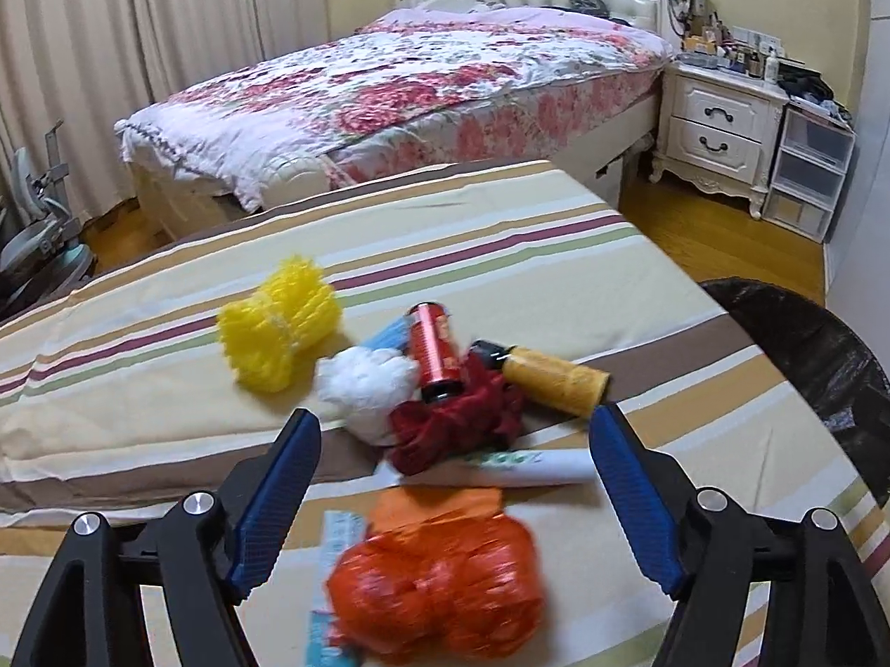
If a robot used the white crumpled wad's position as its estimate of where the tan spool is, which way would that estimate be off in the image, right or left? left
Looking from the camera, on which side of the tan spool would you fail to find the white crumpled wad, right or left? right
